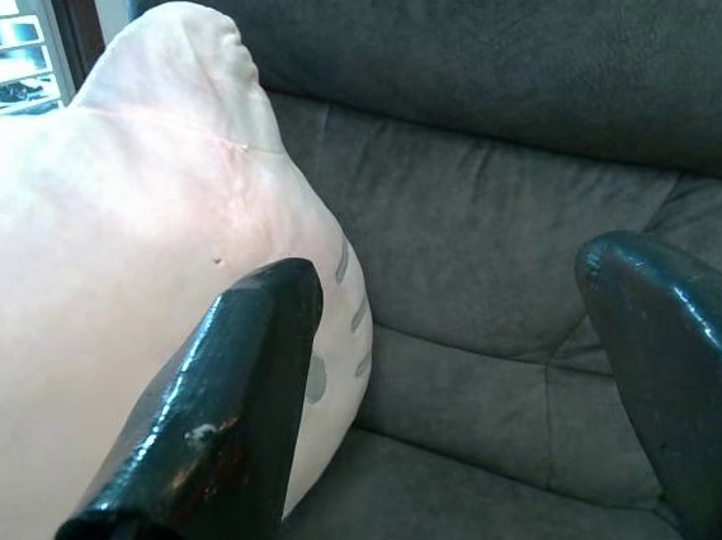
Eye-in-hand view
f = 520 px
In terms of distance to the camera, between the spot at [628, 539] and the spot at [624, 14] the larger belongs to the spot at [628, 539].
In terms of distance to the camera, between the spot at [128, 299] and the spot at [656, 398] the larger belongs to the spot at [128, 299].
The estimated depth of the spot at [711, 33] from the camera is 14.0 inches.
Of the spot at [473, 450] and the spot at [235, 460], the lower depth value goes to the spot at [235, 460].
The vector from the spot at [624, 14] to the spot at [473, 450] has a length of 15.5 inches.
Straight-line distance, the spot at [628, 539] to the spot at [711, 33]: 16.8 inches.
